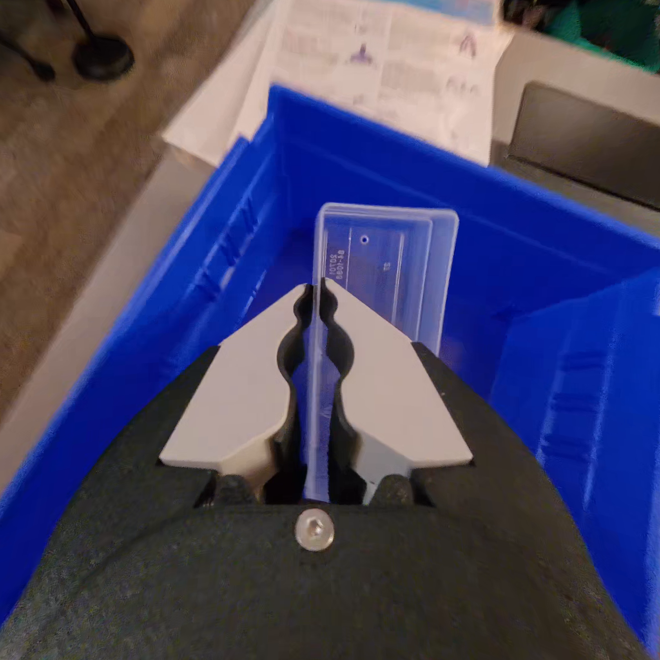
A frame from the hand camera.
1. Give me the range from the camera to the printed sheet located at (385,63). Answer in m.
0.290 metres
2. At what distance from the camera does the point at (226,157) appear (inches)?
5.3 inches
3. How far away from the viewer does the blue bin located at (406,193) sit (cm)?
17.3 centimetres
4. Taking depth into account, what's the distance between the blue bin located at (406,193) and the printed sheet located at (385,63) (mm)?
211 millimetres
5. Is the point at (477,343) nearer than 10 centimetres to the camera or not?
no
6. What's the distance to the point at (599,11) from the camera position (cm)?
138.6 centimetres
